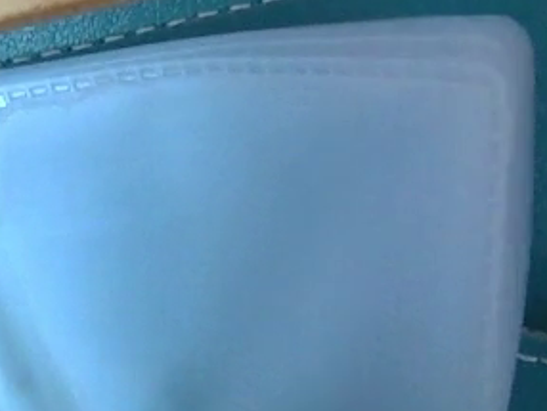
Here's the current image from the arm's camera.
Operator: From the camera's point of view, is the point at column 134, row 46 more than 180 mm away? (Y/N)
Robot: N
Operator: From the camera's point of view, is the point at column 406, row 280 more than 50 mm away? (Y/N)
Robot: Y
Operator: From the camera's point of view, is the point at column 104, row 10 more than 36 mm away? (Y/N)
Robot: Y
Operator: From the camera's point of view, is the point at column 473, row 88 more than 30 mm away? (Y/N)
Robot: Y
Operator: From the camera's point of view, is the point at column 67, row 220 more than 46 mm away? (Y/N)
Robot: Y
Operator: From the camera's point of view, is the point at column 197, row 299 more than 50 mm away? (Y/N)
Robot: Y
